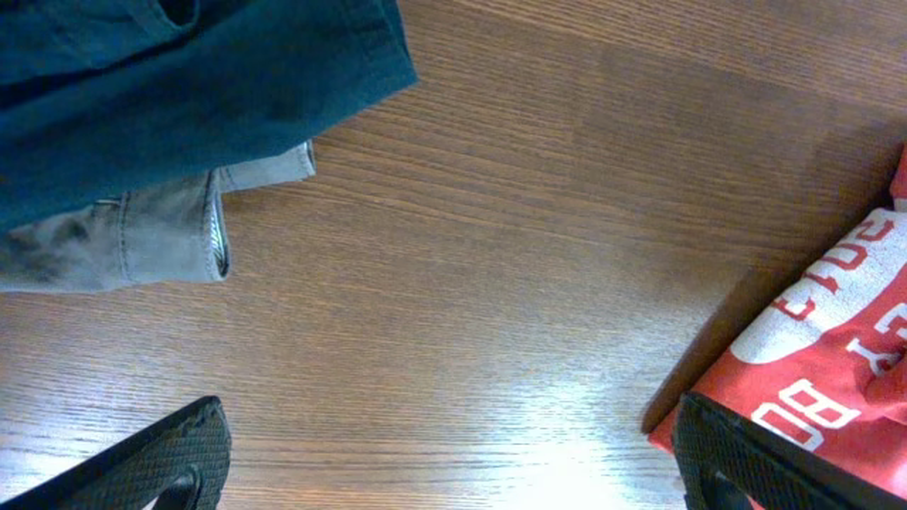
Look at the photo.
| the fabric seen at (808, 374) approach depth from the fingertips | 0.144 metres |
| left/right shift for the fabric seen at (808, 374) | Right by 0.213 metres |
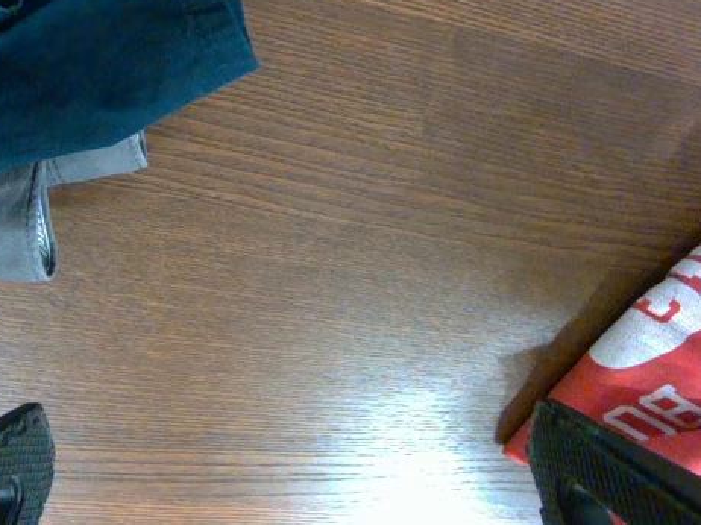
| the cloth seen at (672, 380) approach depth from the fingertips | 0.142 metres |
| left/right shift for the cloth seen at (672, 380) | Right by 0.212 metres |
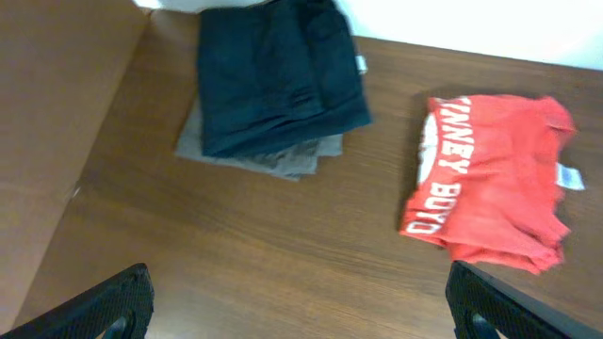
| the fabric seen at (482, 202) approach depth from the fingertips | 0.297 metres |
| left/right shift for the fabric seen at (482, 202) | Right by 0.256 metres |
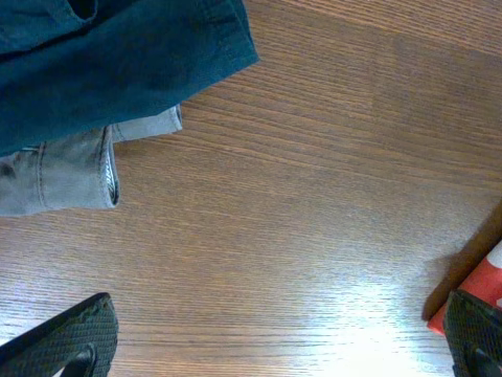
| the fabric seen at (58, 176) approach depth from the fingertips | 0.095 metres |
| left/right shift for the cloth seen at (155, 48) | Left by 0.057 metres |
